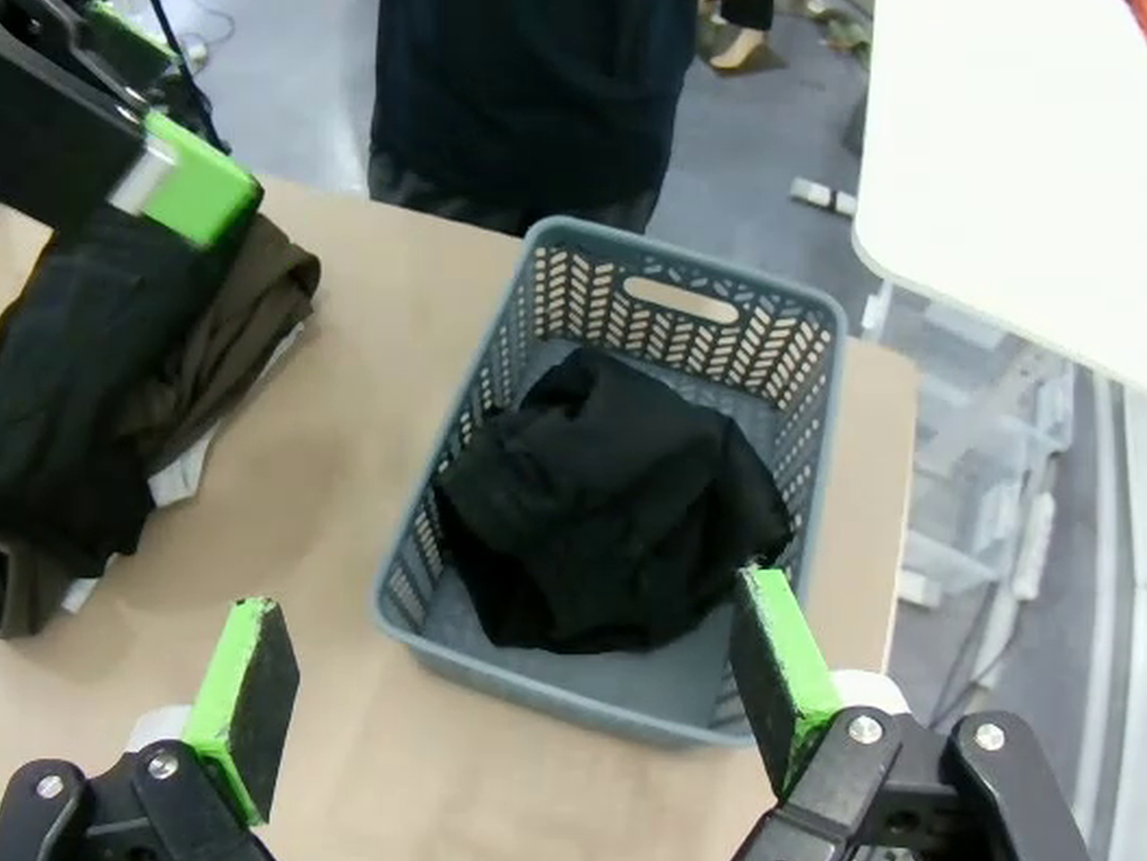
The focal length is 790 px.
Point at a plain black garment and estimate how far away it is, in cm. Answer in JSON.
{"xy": [602, 501], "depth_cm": 41.9}
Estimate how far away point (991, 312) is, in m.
0.693
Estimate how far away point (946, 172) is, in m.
0.800
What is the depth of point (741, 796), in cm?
46.1
